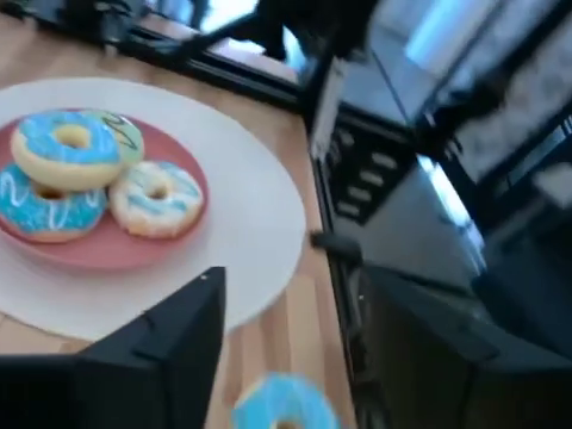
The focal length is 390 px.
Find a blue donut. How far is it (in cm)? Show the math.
Pixel: (285, 400)
Edge pixels: (240, 400), (327, 400)
Size in pixels = 327 - 240 = 87 px
Physical size ≈ 6.4 cm
Distance from the camera = focal length × physical size / size in pixels = 390 × 6.4 / 87 = 28.7 cm
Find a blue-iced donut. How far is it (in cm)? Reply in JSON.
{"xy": [49, 215], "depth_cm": 29.5}
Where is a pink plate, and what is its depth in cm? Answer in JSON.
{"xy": [105, 250], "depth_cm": 32.1}
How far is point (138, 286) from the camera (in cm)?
32.1
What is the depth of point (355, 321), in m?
0.382
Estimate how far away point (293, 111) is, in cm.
65.0
